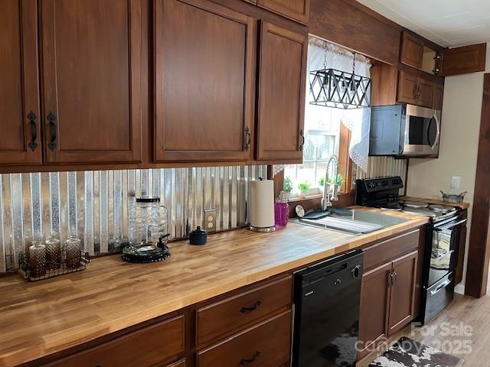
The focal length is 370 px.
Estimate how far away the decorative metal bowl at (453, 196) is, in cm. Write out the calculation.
Opposite edges: (440, 192), (467, 192)
Actual size ≈ 26.5 cm
Apparent size = 467 − 440 = 27 px
Depth = focal length × actual size / apparent size = 370 × 26.5 / 27 = 363.1 cm
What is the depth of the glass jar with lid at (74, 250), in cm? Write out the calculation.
Opposite edges: (72, 235), (74, 269)
Actual size ≈ 13.9 cm
Apparent size = √((74 − 72)² + (269 − 235)²) = 34 px
Depth = focal length × actual size / apparent size = 370 × 13.9 / 34 = 151.3 cm
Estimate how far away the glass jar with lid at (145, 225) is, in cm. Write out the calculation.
Opposite edges: (144, 196), (144, 263)
Actual size ≈ 32.5 cm
Apparent size = 263 − 196 = 67 px
Depth = focal length × actual size / apparent size = 370 × 32.5 / 67 = 179.5 cm
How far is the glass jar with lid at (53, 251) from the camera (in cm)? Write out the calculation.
Opposite edges: (52, 234), (54, 269)
Actual size ≈ 13.8 cm
Apparent size = √((54 − 52)² + (269 − 234)²) = 35 px
Depth = focal length × actual size / apparent size = 370 × 13.8 / 35 = 145.9 cm
